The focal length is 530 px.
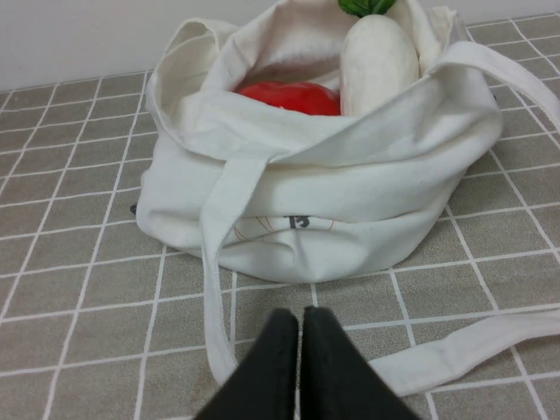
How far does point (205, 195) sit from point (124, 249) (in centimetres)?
9.9

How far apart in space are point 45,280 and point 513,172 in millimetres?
326

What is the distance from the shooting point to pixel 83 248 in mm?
368

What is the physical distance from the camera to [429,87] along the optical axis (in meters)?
0.28

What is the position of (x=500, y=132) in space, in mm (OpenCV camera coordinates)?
(130, -46, 310)

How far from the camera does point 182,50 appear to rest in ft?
1.14

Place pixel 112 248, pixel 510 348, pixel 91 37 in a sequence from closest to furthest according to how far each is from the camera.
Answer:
pixel 510 348 < pixel 112 248 < pixel 91 37

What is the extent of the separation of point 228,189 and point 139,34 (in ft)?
1.09

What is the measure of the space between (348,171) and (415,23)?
119 mm

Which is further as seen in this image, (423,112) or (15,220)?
(15,220)

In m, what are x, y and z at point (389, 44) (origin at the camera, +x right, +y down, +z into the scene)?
(0.064, -0.097, 0.309)

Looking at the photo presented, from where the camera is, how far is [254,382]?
8.3cm

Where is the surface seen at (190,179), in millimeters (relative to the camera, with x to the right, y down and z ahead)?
(-51, -17, 302)

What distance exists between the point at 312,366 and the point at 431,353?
189 millimetres

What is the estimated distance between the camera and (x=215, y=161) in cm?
29.8

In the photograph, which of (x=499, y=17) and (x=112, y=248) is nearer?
(x=112, y=248)

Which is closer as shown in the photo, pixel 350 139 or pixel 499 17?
pixel 350 139

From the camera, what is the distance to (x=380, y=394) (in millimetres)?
80

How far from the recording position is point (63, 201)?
41.1 cm

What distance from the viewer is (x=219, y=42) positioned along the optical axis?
0.35 metres

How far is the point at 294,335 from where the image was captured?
0.10 metres

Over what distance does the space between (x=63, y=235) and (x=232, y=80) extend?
0.16m

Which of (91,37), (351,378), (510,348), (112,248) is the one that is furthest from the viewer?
(91,37)
